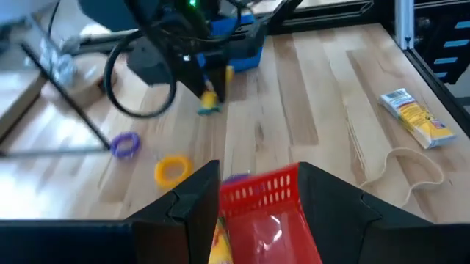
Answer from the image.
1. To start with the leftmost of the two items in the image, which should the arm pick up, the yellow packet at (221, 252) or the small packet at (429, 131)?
The yellow packet
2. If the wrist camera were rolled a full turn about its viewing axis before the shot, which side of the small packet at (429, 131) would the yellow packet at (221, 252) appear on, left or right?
Left
